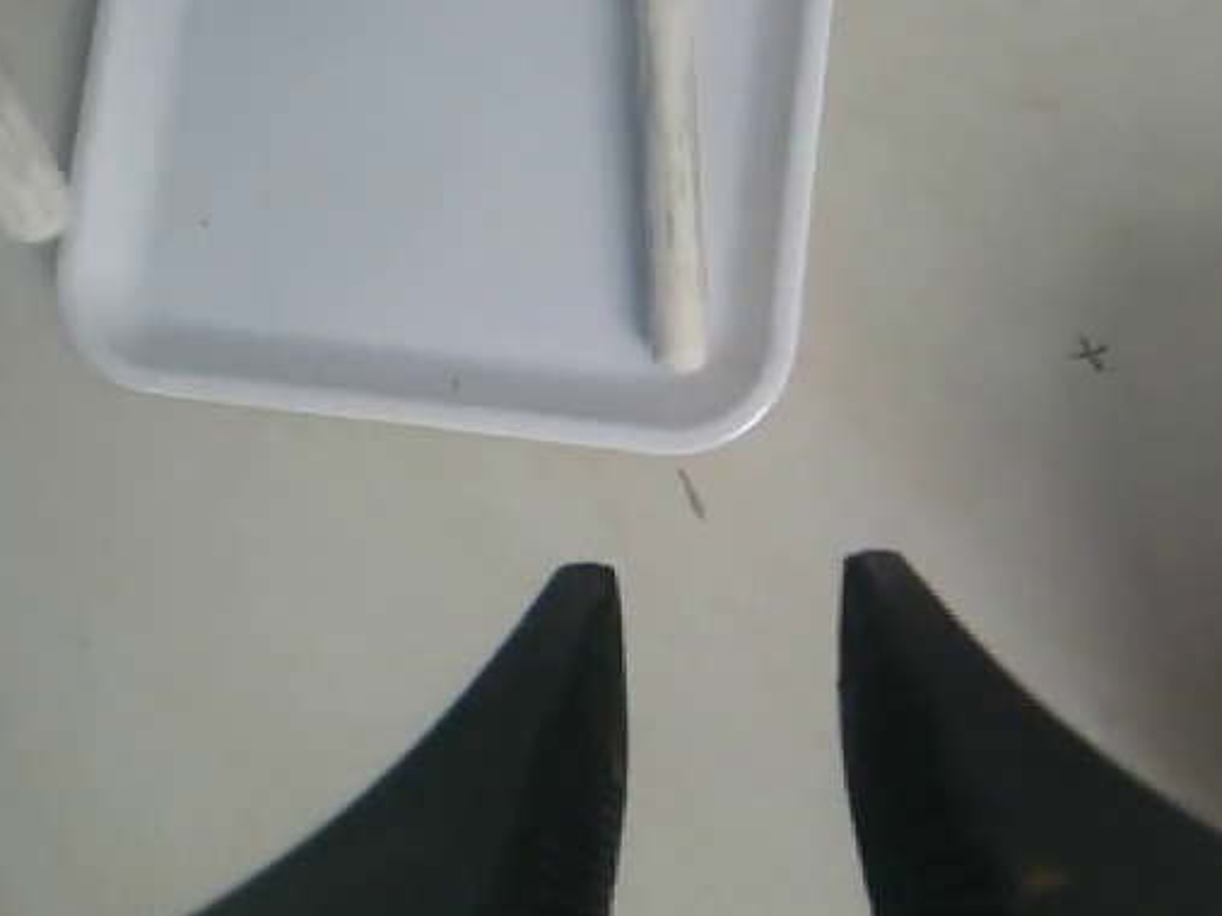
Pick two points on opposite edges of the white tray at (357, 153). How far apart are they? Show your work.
Actual span ~ 19.9 cm
Edge pixels: (95, 48), (817, 125)
Span in the image = sqrt((817 - 95)**2 + (125 - 48)**2) = 726 px
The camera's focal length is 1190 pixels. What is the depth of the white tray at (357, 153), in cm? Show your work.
Distance = focal length * actual span / span in the image = 1190 * 19.9 / 726 = 32.6 cm
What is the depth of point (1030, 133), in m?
0.309
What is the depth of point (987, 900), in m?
0.064
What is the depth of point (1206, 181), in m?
0.303
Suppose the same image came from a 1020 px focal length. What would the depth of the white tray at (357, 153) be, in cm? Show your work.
Distance = focal length * actual span / span in the image = 1020 * 19.9 / 726 = 28.0 cm
